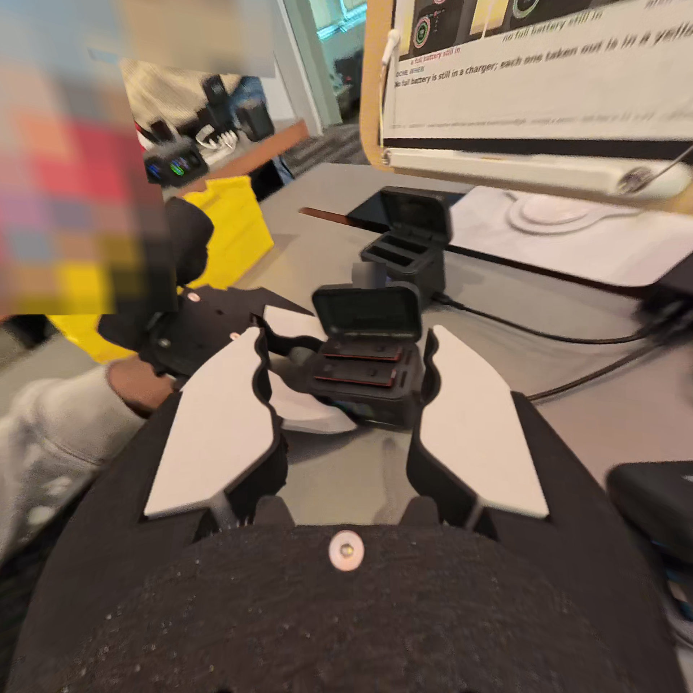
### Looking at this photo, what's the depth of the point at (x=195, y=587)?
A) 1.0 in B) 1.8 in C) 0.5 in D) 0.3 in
B

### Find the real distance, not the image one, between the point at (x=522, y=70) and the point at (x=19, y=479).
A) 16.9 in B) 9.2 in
A

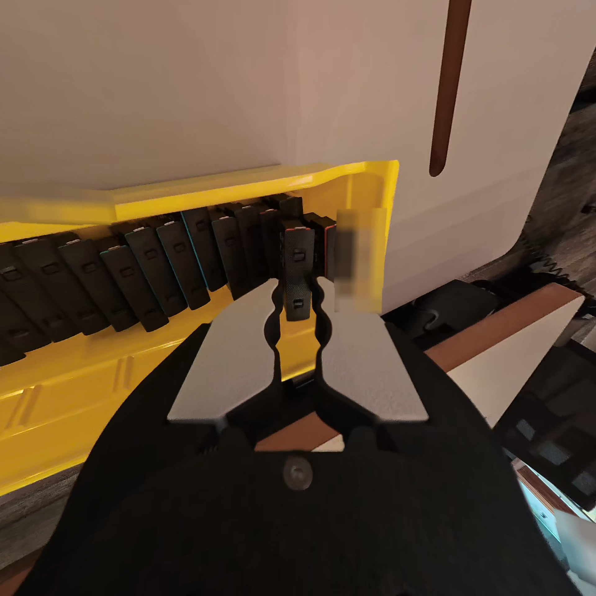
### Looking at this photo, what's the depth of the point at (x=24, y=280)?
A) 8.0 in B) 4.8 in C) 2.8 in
B

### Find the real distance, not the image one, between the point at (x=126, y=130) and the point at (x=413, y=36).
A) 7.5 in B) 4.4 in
A

